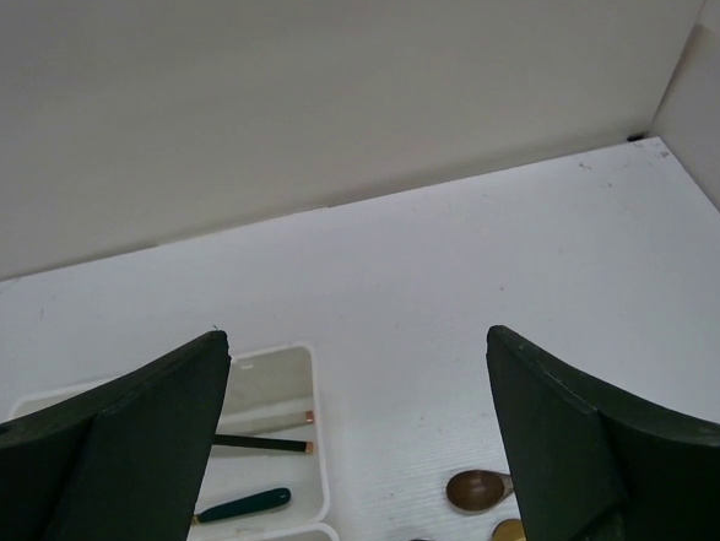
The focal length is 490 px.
When pixel (106, 54) and pixel (57, 193) are compared by camera distance, the farther is pixel (57, 193).
The depth of pixel (69, 326) is 57.7 cm.
Pixel (81, 99) and pixel (467, 117) are 39.4 cm apart.
In the comparison between pixel (467, 117) and pixel (478, 41), the closer to the camera is pixel (478, 41).
Pixel (81, 99) appears at a camera distance of 45.3 cm.
